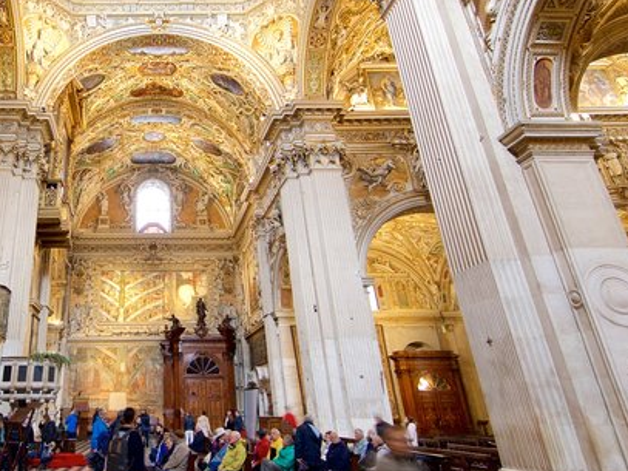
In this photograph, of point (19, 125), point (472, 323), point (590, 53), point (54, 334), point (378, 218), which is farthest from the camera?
point (54, 334)

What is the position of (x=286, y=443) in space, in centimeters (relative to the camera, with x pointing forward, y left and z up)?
(917, 66, -337)

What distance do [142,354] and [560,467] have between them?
18923 mm

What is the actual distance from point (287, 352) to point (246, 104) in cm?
791

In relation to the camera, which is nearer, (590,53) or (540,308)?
(540,308)

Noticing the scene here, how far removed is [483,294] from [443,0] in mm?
4229

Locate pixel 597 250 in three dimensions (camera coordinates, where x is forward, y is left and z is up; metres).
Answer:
(7.11, -2.83, -0.11)

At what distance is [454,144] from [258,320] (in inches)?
517

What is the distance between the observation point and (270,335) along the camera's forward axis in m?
16.8

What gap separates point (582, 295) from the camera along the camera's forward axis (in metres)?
6.88

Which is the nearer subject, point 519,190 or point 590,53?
point 519,190

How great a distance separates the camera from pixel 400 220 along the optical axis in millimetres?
20966

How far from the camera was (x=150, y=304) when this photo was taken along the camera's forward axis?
2345cm

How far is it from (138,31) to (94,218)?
12047 mm

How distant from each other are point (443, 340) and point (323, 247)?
11.3m

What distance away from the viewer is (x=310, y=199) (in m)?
13.6

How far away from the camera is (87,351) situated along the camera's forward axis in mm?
21655

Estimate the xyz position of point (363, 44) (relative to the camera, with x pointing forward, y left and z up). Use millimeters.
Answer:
(14974, -1028, 5219)

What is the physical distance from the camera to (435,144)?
26.6 ft

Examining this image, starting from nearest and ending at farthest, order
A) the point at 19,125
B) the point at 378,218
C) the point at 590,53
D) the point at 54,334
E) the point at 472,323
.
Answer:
1. the point at 472,323
2. the point at 590,53
3. the point at 19,125
4. the point at 378,218
5. the point at 54,334

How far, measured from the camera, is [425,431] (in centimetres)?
2165

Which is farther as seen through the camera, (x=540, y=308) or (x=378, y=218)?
(x=378, y=218)

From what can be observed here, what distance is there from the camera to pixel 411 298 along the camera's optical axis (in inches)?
917
